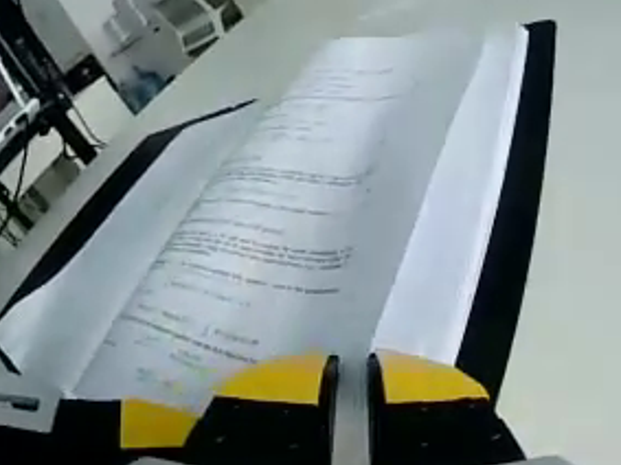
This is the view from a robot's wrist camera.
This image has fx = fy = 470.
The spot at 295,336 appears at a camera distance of 16 centimeters.
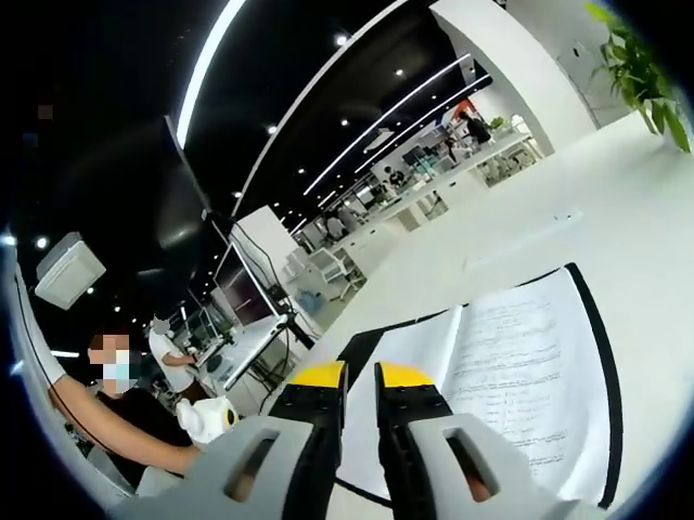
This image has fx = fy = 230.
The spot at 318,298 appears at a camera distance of 410 centimeters.
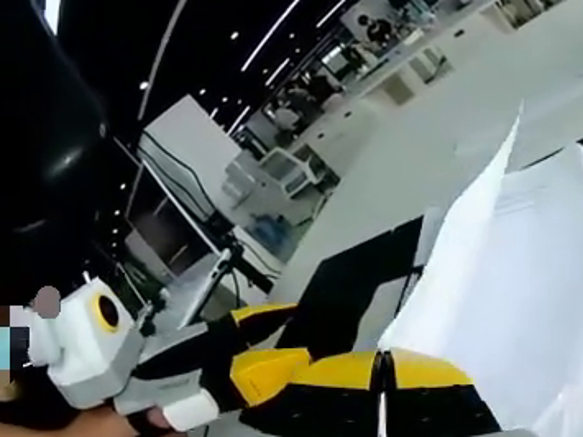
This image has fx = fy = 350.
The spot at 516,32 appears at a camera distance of 71 centimeters.
